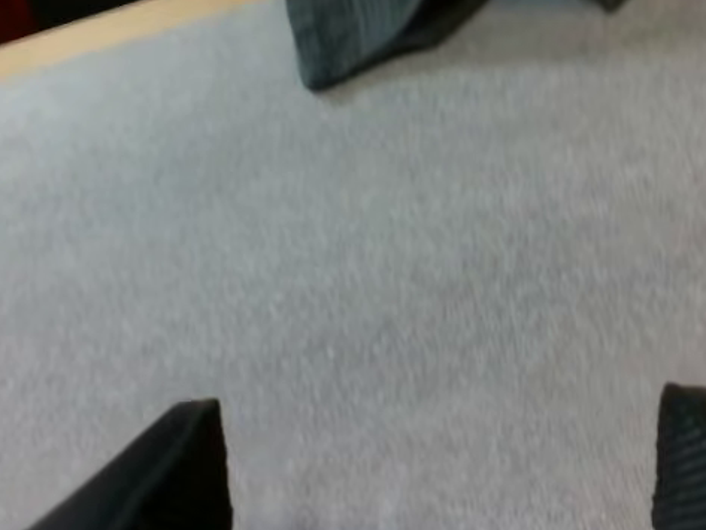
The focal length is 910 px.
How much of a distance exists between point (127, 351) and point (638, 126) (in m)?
0.254

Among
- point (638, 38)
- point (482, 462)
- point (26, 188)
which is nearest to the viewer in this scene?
point (482, 462)

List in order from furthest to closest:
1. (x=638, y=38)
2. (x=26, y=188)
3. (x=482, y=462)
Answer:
(x=26, y=188), (x=638, y=38), (x=482, y=462)

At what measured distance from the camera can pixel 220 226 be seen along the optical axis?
458mm

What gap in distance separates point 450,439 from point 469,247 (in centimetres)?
9.1

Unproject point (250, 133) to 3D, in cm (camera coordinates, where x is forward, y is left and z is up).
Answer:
(49.7, 5.6, 7.2)

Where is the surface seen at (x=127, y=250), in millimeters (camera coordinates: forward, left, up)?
(475, 116, 8)

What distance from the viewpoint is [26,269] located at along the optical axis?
1.633ft

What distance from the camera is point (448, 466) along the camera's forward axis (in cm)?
33.1

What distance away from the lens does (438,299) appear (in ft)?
1.246

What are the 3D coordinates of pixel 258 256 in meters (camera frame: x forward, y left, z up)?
(0.435, 0.045, 0.004)

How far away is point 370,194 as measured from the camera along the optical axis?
43.4cm

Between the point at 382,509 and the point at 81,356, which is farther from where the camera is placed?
the point at 81,356

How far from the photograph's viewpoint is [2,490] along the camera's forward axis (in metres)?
0.404

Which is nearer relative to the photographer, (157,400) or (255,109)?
(157,400)

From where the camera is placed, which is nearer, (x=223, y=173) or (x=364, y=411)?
(x=364, y=411)

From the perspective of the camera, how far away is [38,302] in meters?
0.477

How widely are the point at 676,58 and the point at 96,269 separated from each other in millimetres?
304

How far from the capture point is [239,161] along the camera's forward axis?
1.593 ft

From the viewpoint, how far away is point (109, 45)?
62.4 centimetres

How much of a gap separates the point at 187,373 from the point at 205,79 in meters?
0.213

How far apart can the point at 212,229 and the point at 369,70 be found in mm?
123

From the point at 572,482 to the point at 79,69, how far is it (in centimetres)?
45.1
